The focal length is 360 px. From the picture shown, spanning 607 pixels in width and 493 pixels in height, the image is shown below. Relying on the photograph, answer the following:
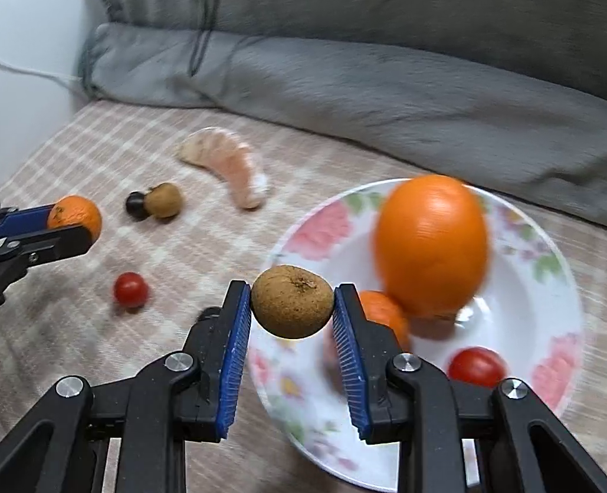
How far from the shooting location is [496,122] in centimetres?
23.0

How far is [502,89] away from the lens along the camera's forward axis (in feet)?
0.715

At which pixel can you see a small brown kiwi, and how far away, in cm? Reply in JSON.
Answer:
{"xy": [293, 301], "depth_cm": 12.0}

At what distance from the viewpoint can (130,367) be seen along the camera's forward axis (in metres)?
0.204

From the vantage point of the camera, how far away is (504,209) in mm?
199

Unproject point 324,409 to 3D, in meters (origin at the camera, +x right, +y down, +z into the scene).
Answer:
(0.011, 0.079, 0.164)

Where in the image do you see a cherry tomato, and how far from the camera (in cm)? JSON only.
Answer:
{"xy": [476, 365], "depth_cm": 15.3}

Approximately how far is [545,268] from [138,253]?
11.00 inches

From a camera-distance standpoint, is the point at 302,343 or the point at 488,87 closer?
the point at 302,343

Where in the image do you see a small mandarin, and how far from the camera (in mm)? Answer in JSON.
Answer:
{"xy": [383, 309], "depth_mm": 166}

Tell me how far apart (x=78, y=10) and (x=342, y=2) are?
15.38 inches

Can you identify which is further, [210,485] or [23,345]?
[23,345]

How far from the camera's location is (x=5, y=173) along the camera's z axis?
1.196 ft

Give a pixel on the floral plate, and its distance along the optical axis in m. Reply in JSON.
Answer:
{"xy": [545, 347], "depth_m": 0.157}

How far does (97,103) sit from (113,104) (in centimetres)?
4.0

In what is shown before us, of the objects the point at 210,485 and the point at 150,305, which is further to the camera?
the point at 150,305

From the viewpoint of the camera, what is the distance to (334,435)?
152 millimetres

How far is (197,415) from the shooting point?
2.76 inches

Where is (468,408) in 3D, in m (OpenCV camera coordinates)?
(0.039, 0.039, 0.073)

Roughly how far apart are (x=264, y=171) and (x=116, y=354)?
18.4cm

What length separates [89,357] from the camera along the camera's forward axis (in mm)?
208
